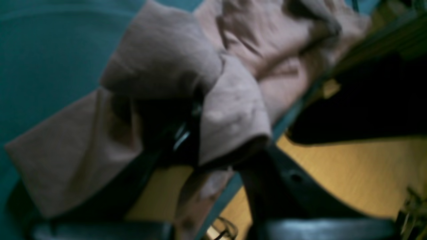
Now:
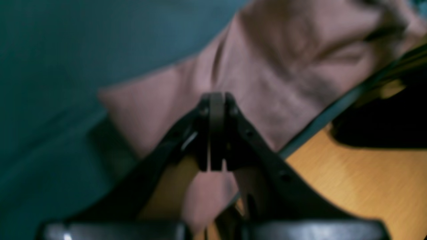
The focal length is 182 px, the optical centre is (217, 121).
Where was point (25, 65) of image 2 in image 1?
out of view
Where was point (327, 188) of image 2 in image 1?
hidden
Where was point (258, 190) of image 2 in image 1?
on the gripper
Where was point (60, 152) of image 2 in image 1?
out of view
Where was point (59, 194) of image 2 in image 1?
out of view
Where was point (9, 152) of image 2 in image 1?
out of view
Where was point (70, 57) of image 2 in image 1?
out of view
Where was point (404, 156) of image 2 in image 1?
[347, 147]
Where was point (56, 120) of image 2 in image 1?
out of view
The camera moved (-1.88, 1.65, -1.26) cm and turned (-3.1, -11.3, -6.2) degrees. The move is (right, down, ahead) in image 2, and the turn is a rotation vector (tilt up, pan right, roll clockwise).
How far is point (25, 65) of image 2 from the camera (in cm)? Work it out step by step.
In image 1: out of view, so can't triangulate
Depth ≈ 18.7 cm
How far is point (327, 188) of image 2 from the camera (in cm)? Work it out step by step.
In image 1: hidden, so can't triangulate
Depth ≈ 98.6 cm
